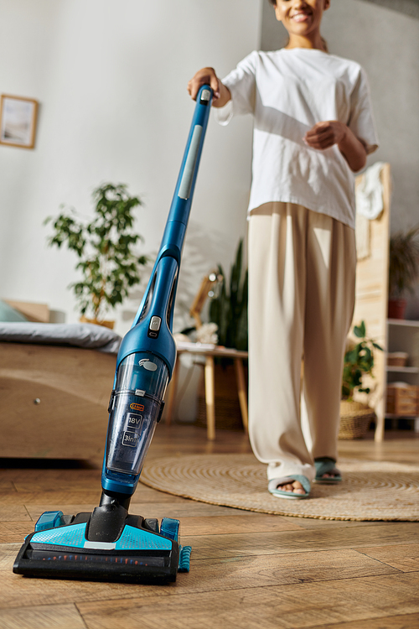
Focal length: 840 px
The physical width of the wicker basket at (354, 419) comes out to 0.7 feet.
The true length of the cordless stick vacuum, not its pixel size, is 3.5 feet.
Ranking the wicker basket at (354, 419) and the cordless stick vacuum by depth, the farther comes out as the wicker basket.
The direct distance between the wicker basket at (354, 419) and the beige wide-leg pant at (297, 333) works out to 7.1 feet.
